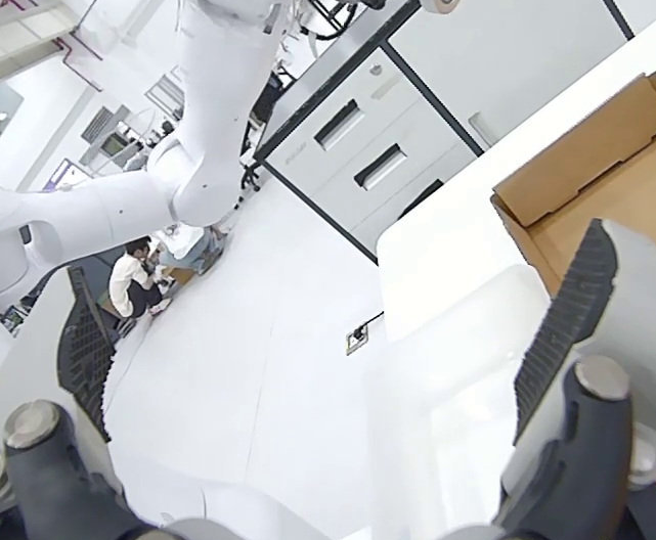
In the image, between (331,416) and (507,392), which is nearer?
(507,392)

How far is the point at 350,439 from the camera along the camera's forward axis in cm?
180.1

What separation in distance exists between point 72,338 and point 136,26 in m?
6.86

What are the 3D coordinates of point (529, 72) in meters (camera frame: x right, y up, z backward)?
(0.390, 0.392, -0.933)

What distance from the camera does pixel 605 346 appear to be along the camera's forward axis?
0.08m

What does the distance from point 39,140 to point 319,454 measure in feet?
18.22

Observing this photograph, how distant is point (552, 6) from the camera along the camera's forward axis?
0.86m

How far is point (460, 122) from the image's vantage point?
99.0 cm

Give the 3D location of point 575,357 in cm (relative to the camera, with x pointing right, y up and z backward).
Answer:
(4.1, -1.5, -8.2)

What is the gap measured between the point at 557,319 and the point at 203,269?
4801mm

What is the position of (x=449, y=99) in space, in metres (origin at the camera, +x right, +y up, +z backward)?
(0.233, 0.343, -0.962)

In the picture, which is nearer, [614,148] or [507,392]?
[507,392]

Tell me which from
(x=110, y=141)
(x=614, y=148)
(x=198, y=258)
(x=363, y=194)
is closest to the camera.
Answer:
(x=614, y=148)

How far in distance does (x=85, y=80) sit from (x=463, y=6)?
6076 mm

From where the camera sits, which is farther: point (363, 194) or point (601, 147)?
point (363, 194)

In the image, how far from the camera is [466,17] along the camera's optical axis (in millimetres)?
871

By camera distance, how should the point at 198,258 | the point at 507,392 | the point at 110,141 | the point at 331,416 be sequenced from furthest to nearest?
the point at 110,141 > the point at 198,258 > the point at 331,416 > the point at 507,392

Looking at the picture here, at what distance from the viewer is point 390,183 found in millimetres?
1068

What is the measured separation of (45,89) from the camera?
5.61 meters

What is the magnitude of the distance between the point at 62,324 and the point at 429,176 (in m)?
1.02

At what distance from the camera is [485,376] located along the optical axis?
0.52 meters

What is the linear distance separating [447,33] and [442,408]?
2.288 feet

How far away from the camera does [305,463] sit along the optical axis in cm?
193.4
